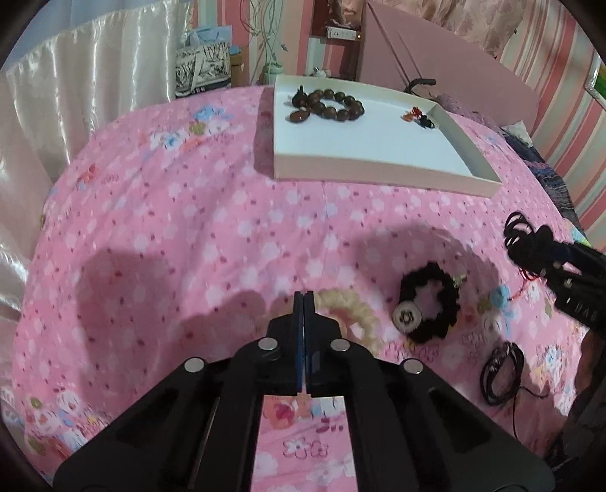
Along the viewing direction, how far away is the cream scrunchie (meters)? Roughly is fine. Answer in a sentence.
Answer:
The cream scrunchie appears at a camera distance of 0.17 metres.
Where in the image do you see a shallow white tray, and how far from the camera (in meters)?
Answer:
column 378, row 170, 0.23 metres
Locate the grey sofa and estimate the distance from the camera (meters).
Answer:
I can't spot any grey sofa.
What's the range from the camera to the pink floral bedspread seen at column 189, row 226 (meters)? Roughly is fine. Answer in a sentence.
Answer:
Measured from the camera, the pink floral bedspread seen at column 189, row 226 is 0.19 metres away.
